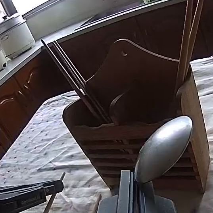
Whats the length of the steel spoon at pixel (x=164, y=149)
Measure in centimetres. 3.8
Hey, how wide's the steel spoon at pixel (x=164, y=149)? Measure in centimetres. 1.6
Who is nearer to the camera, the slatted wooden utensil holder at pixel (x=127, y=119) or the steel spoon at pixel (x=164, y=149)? steel spoon
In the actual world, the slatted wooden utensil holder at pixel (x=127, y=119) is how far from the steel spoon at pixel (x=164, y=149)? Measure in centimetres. 15.6
